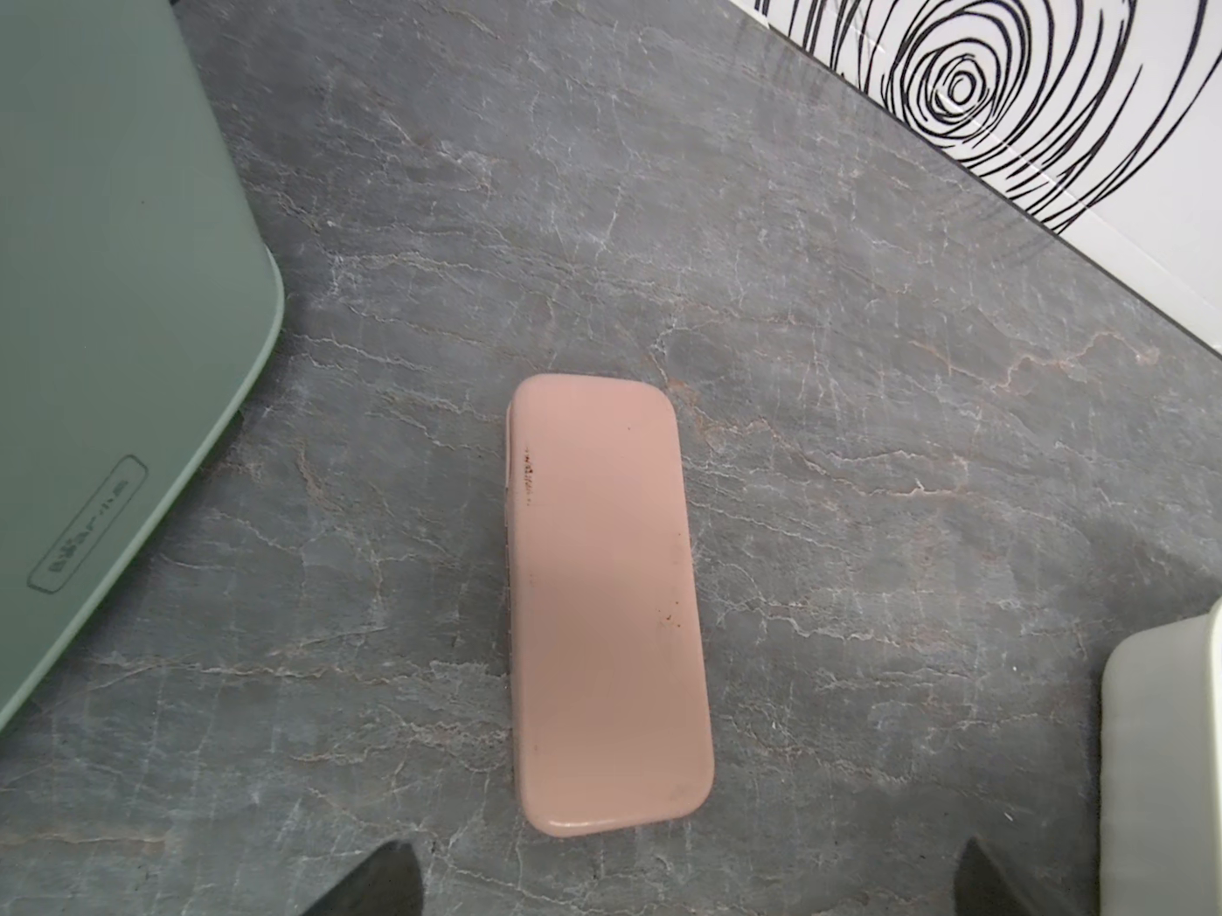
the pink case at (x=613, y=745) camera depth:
20.5 cm
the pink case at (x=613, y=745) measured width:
6.9 cm
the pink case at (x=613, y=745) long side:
16.1 cm
